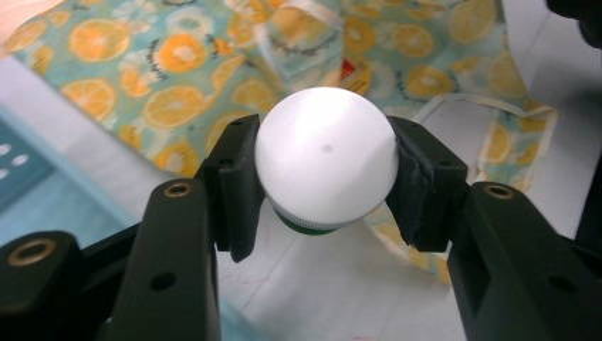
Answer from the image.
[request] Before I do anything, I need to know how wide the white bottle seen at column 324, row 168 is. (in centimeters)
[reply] A gripper closing on the white bottle seen at column 324, row 168 needs an opening of about 3.9 centimeters.
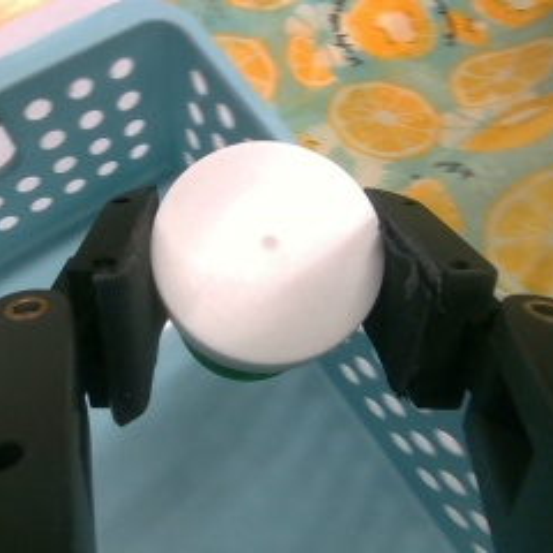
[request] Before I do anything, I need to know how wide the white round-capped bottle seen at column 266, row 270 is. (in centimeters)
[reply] A gripper closing on the white round-capped bottle seen at column 266, row 270 needs an opening of about 4.2 centimeters.
